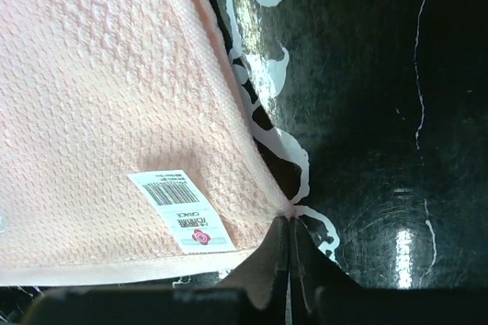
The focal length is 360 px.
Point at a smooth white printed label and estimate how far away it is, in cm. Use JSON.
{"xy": [190, 218], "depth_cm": 16.3}
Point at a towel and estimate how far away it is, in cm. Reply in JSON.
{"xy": [117, 88], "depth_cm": 13.6}
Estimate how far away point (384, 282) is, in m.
0.17
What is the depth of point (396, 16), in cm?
10.7
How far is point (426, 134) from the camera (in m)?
0.12
